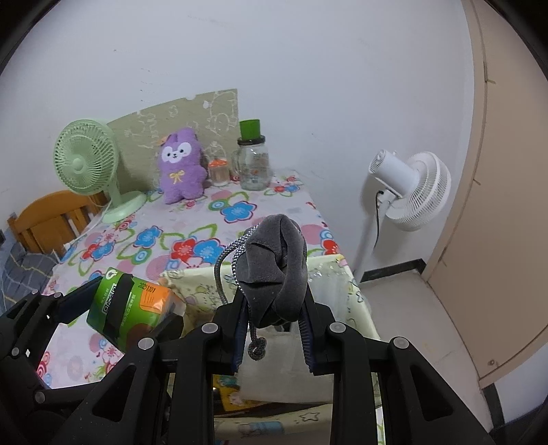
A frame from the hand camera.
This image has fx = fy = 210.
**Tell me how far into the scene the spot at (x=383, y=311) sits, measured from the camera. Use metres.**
1.007 metres

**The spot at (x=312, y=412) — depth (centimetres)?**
10.9 centimetres

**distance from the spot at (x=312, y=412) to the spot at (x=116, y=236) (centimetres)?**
56.0 centimetres

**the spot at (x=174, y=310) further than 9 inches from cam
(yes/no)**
No

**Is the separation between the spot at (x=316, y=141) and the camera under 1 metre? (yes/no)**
Yes

